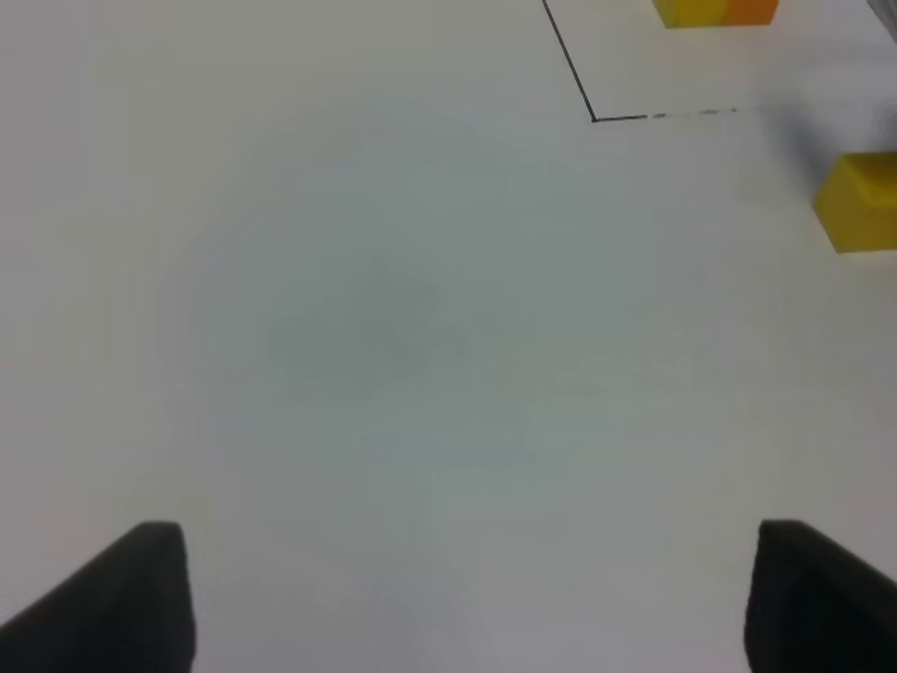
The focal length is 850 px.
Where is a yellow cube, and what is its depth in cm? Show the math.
Pixel: (858, 196)
Edges: (855, 154), (855, 251)
Size in the image = 251 - 154 = 97 px
True size ~ 5.0 cm
Depth = focal length * true size / size in the image = 850 * 5.0 / 97 = 43.8 cm
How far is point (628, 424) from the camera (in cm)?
38.6
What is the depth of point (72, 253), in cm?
43.8
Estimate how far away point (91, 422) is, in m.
0.38
